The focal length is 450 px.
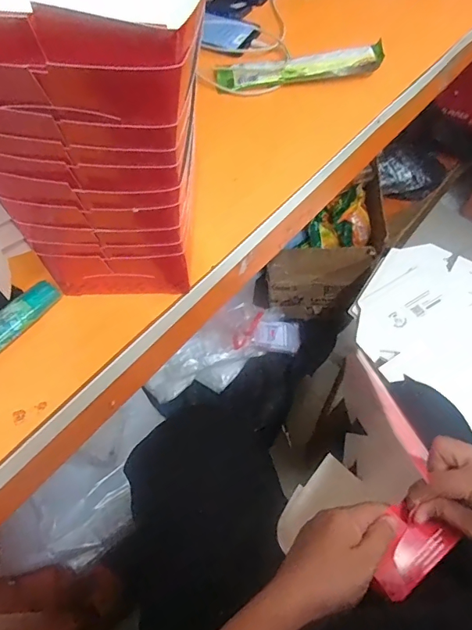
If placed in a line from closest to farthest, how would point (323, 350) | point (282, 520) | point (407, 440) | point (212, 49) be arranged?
point (407, 440), point (282, 520), point (212, 49), point (323, 350)

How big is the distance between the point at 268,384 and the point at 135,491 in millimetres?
546

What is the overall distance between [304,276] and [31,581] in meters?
0.818

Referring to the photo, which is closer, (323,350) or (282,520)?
(282,520)

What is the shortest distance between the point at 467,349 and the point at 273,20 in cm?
62.8

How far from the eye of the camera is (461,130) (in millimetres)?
1459

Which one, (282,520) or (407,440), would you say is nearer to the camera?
(407,440)

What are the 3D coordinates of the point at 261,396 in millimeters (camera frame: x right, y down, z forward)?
(61, 196, 1074)

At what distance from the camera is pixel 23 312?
1.193 feet

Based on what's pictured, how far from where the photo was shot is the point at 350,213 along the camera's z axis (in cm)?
102.5

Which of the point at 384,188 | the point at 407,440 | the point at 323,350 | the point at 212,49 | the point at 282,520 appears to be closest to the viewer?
the point at 407,440

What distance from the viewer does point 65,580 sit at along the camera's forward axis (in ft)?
2.759

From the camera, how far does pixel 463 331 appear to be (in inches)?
32.43

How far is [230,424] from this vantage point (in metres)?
1.037

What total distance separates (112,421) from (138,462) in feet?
1.016

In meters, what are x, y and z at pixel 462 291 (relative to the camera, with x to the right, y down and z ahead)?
(0.433, -0.046, 0.859)

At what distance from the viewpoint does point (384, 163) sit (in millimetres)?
1264

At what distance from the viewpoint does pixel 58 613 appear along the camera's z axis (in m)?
0.817

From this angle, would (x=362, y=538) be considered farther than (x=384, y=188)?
No

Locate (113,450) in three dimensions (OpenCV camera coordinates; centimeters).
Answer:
(-23.7, 26.3, 87.0)

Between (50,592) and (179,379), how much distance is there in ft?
1.539

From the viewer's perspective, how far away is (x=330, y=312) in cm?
109.1

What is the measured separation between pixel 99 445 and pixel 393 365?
0.567 meters
